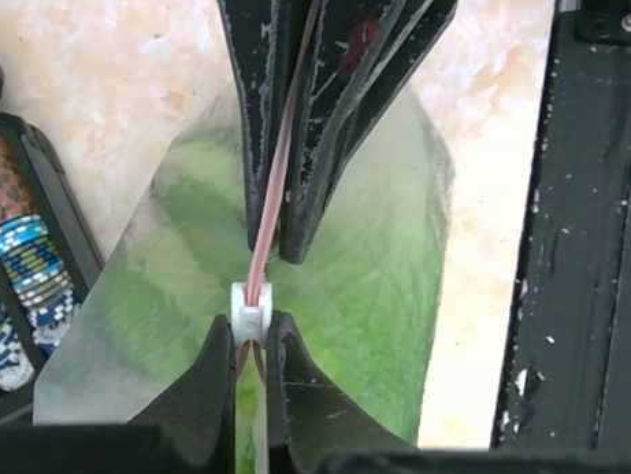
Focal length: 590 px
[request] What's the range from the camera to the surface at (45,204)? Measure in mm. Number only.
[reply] 410
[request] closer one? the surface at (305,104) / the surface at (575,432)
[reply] surface at (305,104)
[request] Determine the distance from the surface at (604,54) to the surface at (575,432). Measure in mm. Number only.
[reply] 271
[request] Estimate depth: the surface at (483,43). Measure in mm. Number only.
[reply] 463
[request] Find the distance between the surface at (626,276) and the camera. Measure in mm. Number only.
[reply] 430
